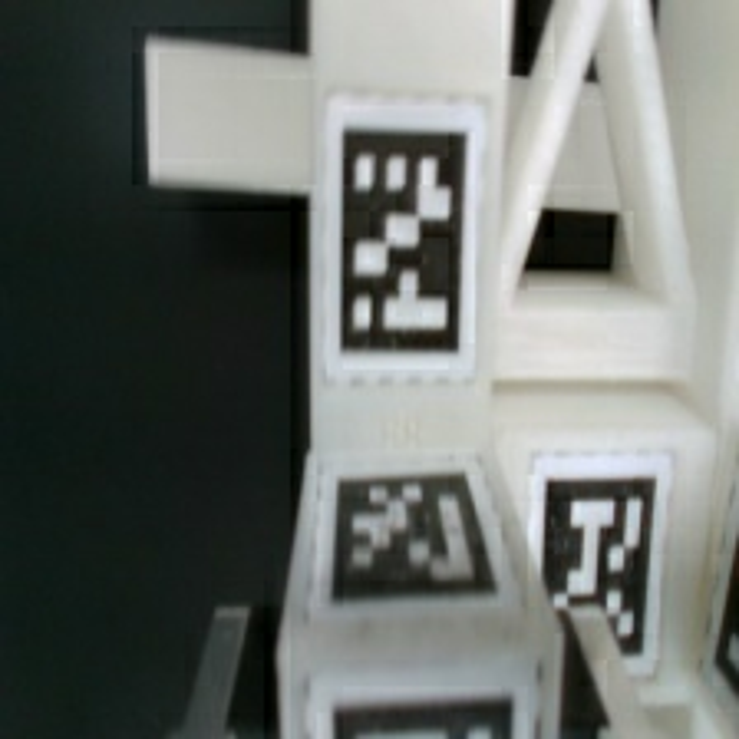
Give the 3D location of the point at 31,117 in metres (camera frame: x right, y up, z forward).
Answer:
(-0.108, 0.044, 0.165)

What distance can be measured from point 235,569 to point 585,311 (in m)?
0.137

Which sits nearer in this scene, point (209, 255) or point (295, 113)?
point (295, 113)

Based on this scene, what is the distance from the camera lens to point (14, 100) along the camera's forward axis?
16.3cm

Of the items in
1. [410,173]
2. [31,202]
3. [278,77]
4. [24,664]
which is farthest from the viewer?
[24,664]

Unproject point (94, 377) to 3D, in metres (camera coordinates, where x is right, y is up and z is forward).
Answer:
(-0.096, -0.003, 0.179)

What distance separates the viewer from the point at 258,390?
185 millimetres

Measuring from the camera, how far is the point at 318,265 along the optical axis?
0.312 ft

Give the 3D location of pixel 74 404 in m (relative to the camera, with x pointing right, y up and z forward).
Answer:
(-0.104, -0.008, 0.180)

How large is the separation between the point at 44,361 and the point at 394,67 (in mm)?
146

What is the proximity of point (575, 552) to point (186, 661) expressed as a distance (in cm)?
15.0

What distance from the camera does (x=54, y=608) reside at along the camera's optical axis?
0.629 ft

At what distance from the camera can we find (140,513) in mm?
189

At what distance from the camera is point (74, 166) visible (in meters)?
0.168

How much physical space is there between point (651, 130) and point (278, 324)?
0.118 m

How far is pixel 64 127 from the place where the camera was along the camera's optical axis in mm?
166

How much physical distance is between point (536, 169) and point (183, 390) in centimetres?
12.8

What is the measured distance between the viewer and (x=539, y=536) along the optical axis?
0.109m

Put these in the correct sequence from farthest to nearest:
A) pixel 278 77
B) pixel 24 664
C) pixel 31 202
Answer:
pixel 24 664 > pixel 31 202 > pixel 278 77

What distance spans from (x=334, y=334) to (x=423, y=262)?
1.8 centimetres

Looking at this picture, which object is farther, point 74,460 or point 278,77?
point 74,460

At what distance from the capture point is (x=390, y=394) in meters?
0.098

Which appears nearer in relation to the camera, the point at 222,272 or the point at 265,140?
the point at 265,140
